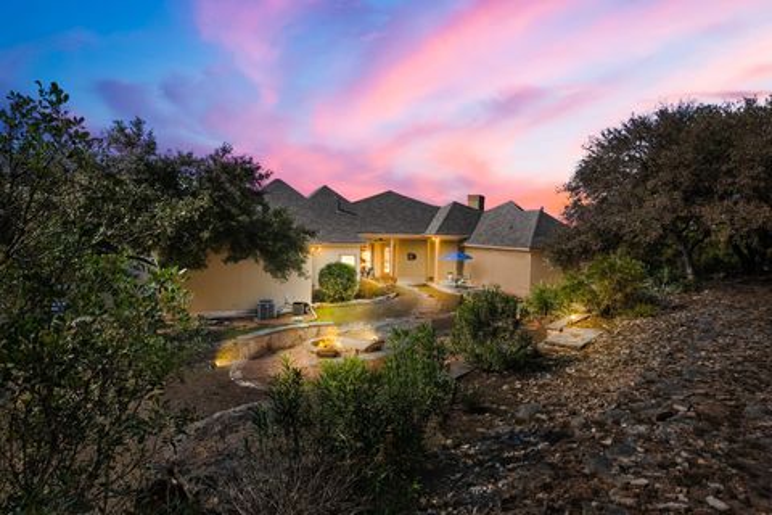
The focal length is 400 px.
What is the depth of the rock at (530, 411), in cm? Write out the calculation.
Edges: (515, 414), (541, 408)
Physical size ~ 33.9 cm
Size in the image = sqrt((541 - 515)**2 + (414 - 408)**2) = 27 px
Distance = focal length * physical size / size in the image = 400 * 33.9 / 27 = 502.2 cm
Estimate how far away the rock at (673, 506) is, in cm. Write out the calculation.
Edges: (655, 505), (687, 507)
Physical size ~ 22.9 cm
Size in the image = sqrt((687 - 655)**2 + (507 - 505)**2) = 32 px
Distance = focal length * physical size / size in the image = 400 * 22.9 / 32 = 286.2 cm
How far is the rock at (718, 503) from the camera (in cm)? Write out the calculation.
Edges: (705, 498), (728, 509)
Physical size ~ 18.1 cm
Size in the image = sqrt((728 - 705)**2 + (509 - 498)**2) = 25 px
Distance = focal length * physical size / size in the image = 400 * 18.1 / 25 = 289.6 cm
